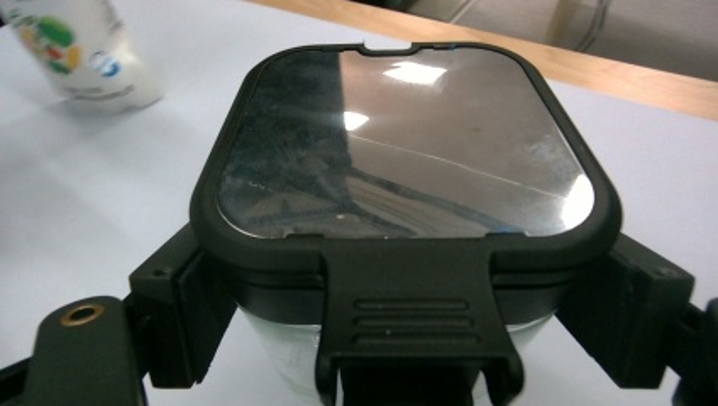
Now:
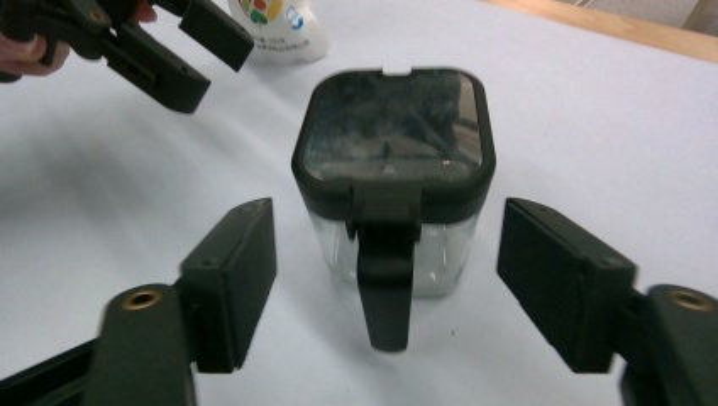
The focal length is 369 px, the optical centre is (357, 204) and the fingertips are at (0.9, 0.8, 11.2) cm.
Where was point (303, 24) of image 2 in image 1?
[121, 69]
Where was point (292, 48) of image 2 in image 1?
[113, 96]
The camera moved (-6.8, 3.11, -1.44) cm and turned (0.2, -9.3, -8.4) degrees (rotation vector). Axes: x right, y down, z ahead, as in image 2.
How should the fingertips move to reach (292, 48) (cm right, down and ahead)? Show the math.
In image 1: (113, 96)
Lens distortion: small
Corrected for the turn = (113, 96) rotated by (-0.2, 9.3, 8.4) degrees = (207, 79)
Parallax in x = 207 - 292 = -85 px
Pixels from centre = 207 - 357 = -150 px
Depth = (focal length × move right - pixels from centre × move ahead) / parallax = (369 × (-6.8) - (-150) × (-1.44)) / (-85) = (-2509.2 - 216) / (-85) = -2725.2 / (-85) = 32.1 cm
Right of the camera = (x - centre x) × depth / focal length = (292 - 357) × 32.1 / 369 = -5.7 cm
Down from the camera = (y - centre y) × depth / focal length = (48 - 204) × 32.1 / 369 = -13.6 cm
Offset = (right, down, depth) - fingertips = (-5.7, -13.6, 32.1) - (0.9, 0.8, 11.2) = (-6.6, -14.4, 20.9) cm
Between the fingers? no
